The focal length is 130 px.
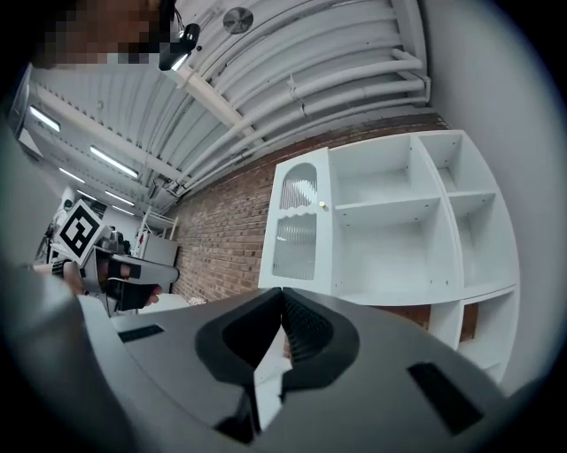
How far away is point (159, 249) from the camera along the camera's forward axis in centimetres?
156.9

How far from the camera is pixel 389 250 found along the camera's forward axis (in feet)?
1.66

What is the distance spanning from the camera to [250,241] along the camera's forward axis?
1071 millimetres

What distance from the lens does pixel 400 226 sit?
50.5cm

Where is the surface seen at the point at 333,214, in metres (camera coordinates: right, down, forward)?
(0.181, -0.035, 0.469)

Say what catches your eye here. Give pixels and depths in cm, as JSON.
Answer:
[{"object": "door", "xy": [299, 233], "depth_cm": 51.8}]

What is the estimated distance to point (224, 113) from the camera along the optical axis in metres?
1.06

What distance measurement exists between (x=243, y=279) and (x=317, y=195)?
84.9cm

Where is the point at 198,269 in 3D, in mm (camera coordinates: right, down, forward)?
(-1014, 537, 1381)

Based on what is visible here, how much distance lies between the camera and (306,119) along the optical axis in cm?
96.7

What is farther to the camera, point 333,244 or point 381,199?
point 381,199

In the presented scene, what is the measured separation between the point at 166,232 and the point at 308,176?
3734 mm

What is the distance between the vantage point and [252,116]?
3.128 feet

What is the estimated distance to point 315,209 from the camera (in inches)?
19.62

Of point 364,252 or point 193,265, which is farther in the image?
point 193,265

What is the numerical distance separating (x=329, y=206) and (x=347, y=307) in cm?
43.5

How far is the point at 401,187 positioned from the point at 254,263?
1.05 m

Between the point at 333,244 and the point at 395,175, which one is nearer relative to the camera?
the point at 333,244
